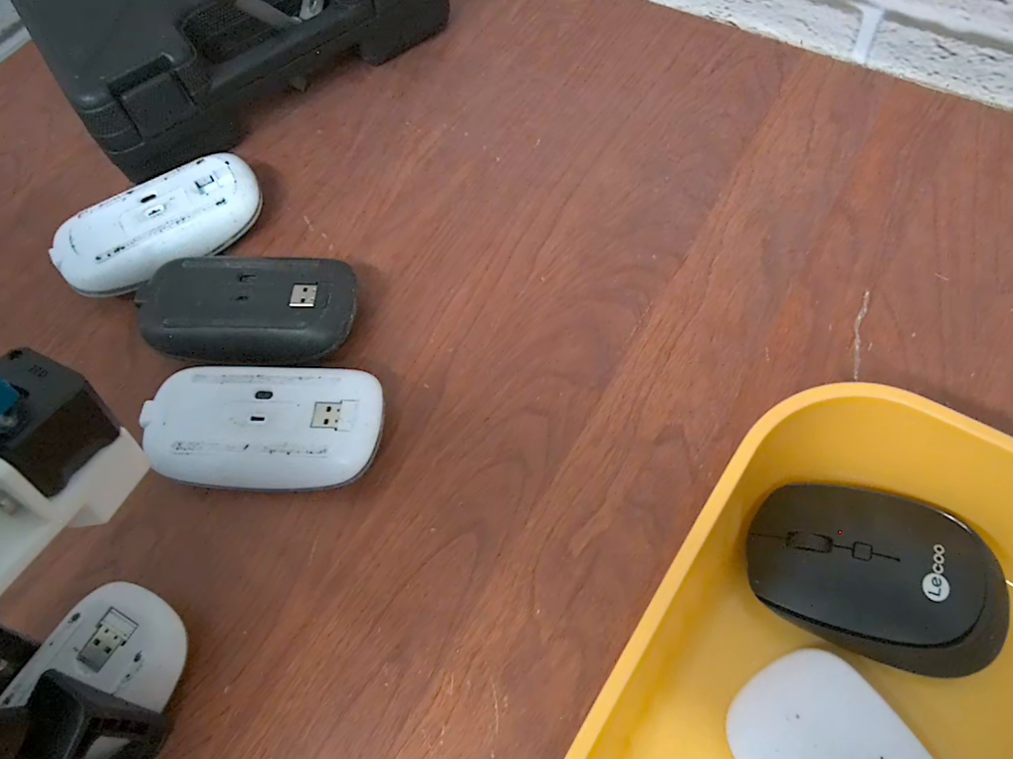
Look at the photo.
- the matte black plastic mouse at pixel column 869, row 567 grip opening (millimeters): 58
